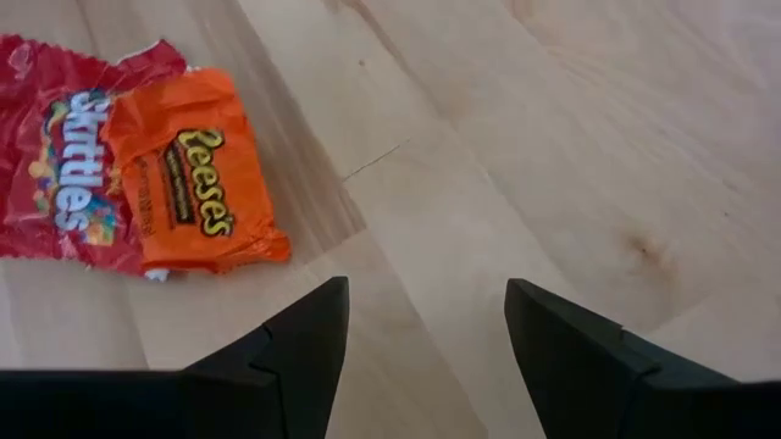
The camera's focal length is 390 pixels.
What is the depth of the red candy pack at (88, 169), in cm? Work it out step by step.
Real size: about 8.0 cm
Opposite edges: (84, 263), (93, 57)
Size in pixels = sqrt((93 - 84)^2 + (263 - 57)^2) = 206 px
Distance = focal length * real size / size in pixels = 390 * 8.0 / 206 = 15.1 cm
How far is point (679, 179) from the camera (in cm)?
13.1
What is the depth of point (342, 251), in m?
0.143
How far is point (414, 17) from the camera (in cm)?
16.4
